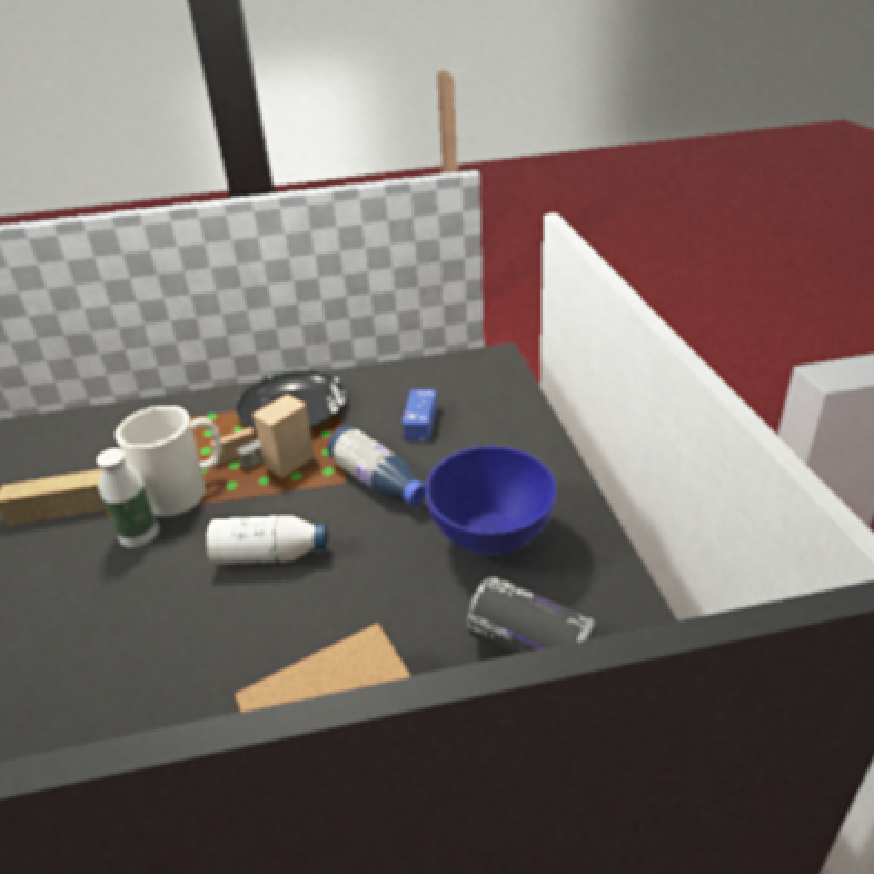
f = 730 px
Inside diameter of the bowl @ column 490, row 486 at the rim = 5.9 inches
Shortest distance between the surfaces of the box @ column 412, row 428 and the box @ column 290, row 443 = 5.3 inches
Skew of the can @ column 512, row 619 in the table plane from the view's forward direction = 55°
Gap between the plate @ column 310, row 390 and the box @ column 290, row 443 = 0.4 inches
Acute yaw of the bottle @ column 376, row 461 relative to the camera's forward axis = 41°
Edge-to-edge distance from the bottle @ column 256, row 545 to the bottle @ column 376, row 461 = 3.6 inches
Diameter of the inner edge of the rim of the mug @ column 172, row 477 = 3.3 inches
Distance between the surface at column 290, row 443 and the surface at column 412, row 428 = 7.1 inches
